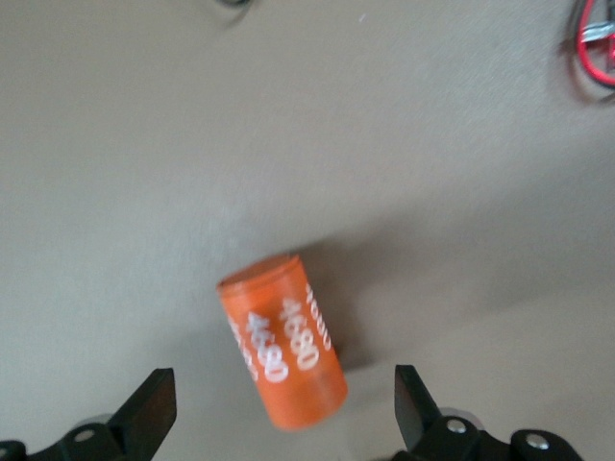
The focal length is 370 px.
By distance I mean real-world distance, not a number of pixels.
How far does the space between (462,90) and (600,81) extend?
5.5cm

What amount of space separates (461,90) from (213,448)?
258mm

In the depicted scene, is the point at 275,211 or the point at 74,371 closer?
the point at 275,211

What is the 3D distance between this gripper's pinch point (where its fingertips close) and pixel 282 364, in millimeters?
6

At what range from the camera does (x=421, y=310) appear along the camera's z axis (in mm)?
200

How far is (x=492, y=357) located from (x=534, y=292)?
0.135 feet

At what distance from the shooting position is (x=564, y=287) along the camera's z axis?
184 mm

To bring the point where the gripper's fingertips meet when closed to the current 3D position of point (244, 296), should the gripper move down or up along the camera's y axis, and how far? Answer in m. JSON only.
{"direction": "up", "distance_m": 0.034}

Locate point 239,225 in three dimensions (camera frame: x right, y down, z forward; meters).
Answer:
(-0.040, -0.005, 0.210)

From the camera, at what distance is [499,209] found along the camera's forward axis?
182mm

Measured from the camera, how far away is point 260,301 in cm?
16.7

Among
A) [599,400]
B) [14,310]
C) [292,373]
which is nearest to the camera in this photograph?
[292,373]

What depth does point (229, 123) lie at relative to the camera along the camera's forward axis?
200 mm

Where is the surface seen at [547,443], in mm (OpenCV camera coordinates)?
(60, 53, 93)

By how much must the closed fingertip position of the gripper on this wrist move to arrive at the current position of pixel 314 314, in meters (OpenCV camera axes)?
(0.012, -0.024, 0.015)

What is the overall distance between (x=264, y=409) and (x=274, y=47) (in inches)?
8.22

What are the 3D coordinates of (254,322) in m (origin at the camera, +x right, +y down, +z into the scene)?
(-0.025, 0.039, 0.168)

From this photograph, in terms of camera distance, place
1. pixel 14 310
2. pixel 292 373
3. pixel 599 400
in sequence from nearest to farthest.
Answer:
pixel 292 373
pixel 599 400
pixel 14 310

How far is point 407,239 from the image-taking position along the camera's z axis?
0.19 metres

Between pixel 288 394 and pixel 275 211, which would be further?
pixel 275 211

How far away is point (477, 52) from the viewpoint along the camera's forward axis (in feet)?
0.56

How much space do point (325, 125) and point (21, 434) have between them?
311mm

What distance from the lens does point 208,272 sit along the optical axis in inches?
8.64

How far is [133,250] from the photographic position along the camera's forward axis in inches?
8.91

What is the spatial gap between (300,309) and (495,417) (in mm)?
129

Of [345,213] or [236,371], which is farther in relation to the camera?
[236,371]

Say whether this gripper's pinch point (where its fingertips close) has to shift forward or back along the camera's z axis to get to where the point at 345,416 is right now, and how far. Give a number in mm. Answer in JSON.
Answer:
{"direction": "forward", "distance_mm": 56}
